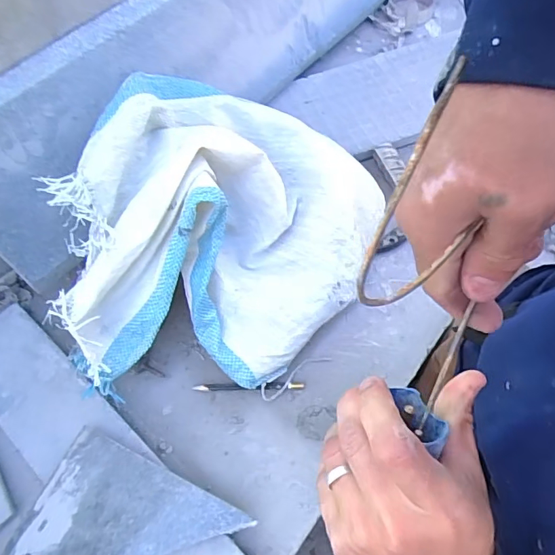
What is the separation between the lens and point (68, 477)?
45.1cm

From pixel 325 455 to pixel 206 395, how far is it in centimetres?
29.4

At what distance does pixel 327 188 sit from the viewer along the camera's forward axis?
0.547 metres

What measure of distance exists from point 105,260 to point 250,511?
0.290 metres

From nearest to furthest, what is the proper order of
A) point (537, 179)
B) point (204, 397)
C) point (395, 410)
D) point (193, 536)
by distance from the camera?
point (537, 179) → point (395, 410) → point (193, 536) → point (204, 397)

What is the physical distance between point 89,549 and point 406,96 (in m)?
0.695

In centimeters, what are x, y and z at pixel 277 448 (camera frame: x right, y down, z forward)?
(0.0, 18.5, 50.3)

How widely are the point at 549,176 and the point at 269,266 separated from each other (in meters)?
0.395

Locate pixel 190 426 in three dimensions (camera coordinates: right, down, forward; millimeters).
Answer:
(-95, 164, 514)

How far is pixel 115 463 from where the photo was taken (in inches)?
18.00

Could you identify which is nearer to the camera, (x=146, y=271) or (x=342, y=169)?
(x=146, y=271)

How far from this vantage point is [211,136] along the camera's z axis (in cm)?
50.8

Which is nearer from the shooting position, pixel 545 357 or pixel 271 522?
pixel 545 357

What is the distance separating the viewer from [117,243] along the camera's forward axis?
445mm

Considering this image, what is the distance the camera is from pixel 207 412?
0.521m

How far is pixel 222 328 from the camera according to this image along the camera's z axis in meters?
0.511

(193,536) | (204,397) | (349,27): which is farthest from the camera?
(349,27)

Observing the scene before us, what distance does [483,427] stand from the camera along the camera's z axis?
33.1cm

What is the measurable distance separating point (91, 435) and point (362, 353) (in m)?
0.309

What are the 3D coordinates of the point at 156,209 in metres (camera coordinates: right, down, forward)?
(-0.121, -0.068, 0.468)

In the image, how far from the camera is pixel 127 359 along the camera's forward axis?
0.484 metres

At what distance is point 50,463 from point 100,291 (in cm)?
18.8

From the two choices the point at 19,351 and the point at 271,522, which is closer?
the point at 271,522
